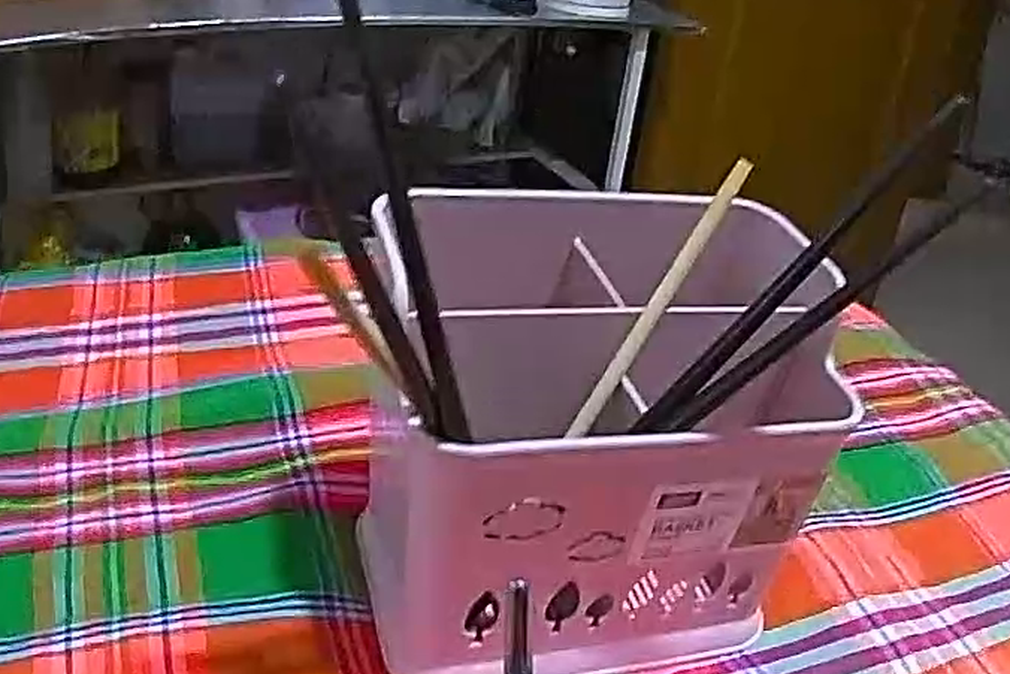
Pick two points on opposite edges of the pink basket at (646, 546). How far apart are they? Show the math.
True size ≈ 17.0 cm
Edges: (604, 672), (620, 194)
Apparent size = √((620 - 604)² + (672 - 194)²) = 478 px
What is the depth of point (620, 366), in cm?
28.7
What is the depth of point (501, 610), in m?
0.294
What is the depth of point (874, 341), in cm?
54.4
